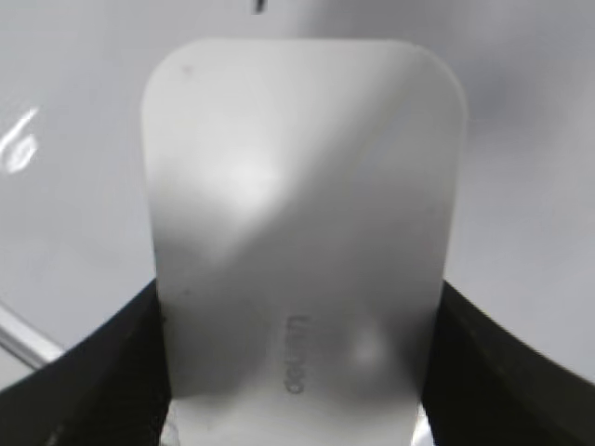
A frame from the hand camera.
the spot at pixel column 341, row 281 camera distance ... 3.8 inches
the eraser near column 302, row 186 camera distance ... 3.6 inches
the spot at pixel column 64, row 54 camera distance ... 9.5 inches
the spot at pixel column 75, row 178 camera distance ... 10.0 inches
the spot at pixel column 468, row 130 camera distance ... 8.5 inches
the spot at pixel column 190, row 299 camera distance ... 3.9 inches
